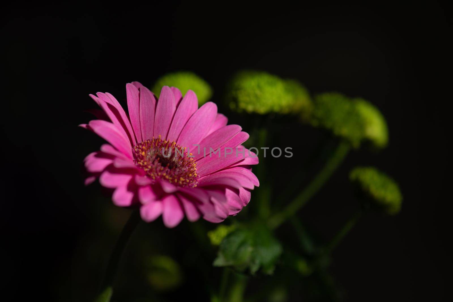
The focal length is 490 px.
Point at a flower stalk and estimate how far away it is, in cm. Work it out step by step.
Pixel: (312, 185)
Edges: (273, 228), (350, 145)
Apparent span = sqrt((350 - 273)^2 + (228 - 145)^2) = 113 px
True span: about 7.0 cm
Depth = focal length * true span / apparent span = 490 * 7.0 / 113 = 30.4 cm
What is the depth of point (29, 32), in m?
0.41
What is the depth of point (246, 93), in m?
0.26
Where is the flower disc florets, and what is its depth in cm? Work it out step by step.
Pixel: (166, 162)
Edges: (133, 146), (198, 177)
Apparent span = sqrt((198 - 133)^2 + (177 - 146)^2) = 72 px
True span: about 3.3 cm
Depth = focal length * true span / apparent span = 490 * 3.3 / 72 = 22.5 cm
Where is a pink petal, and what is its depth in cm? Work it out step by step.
Pixel: (134, 109)
Edges: (130, 83), (138, 142)
Apparent span = sqrt((138 - 130)^2 + (142 - 83)^2) = 60 px
True span: about 2.5 cm
Depth = focal length * true span / apparent span = 490 * 2.5 / 60 = 20.4 cm
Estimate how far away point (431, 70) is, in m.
0.41
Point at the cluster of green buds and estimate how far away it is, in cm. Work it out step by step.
Pixel: (267, 94)
Edges: (228, 89), (310, 100)
Apparent span = sqrt((310 - 228)^2 + (100 - 89)^2) = 83 px
True span: about 4.5 cm
Depth = focal length * true span / apparent span = 490 * 4.5 / 83 = 26.6 cm
